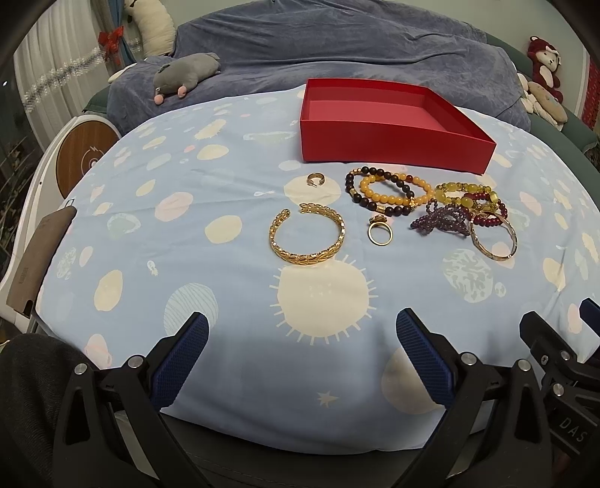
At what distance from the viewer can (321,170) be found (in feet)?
0.764

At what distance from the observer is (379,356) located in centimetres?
12.1

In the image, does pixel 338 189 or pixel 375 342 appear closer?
pixel 375 342

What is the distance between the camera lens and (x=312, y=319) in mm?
140

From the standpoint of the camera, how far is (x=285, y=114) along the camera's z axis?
34.8 cm

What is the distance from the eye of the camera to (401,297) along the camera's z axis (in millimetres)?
142

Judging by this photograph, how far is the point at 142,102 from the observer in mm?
772

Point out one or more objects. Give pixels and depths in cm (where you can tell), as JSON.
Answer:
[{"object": "purple bead bracelet", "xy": [439, 222]}, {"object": "thin gold bangle", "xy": [495, 240]}, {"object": "empty red box", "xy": [390, 124], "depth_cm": 19.6}, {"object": "small open ring", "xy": [316, 179]}, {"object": "gold ring", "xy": [380, 234]}, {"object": "gold leaf cuff", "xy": [306, 240], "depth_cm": 17.8}]

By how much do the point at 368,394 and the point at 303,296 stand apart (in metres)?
0.076

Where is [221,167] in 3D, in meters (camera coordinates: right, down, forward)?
(-0.095, -0.091, 0.255)

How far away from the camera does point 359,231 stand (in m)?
0.180

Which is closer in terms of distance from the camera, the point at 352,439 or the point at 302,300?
the point at 352,439

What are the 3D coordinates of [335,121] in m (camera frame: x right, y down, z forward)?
(0.034, -0.120, 0.201)

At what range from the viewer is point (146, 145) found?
1.164 feet

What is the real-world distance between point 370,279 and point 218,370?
118 mm

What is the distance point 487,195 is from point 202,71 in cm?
124.6

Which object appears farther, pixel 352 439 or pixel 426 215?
pixel 426 215

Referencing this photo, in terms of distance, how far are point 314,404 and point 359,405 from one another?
0.026 m
